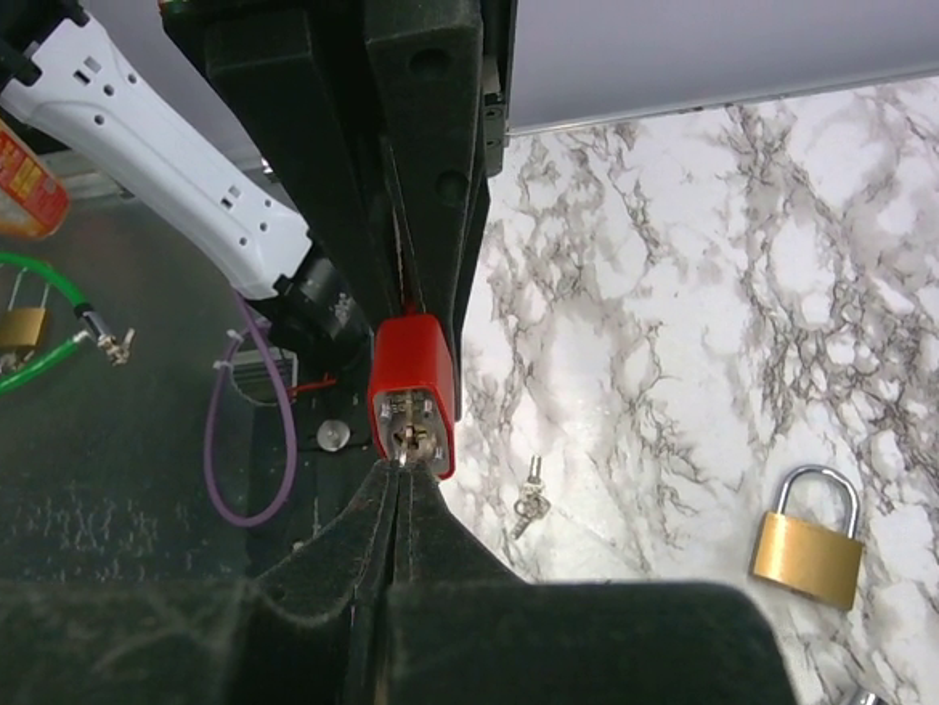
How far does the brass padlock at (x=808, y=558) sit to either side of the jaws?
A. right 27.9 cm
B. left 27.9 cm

A.

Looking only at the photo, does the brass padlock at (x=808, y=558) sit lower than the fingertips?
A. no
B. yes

B.

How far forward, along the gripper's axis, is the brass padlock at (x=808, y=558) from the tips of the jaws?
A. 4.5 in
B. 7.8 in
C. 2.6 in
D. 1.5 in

A.

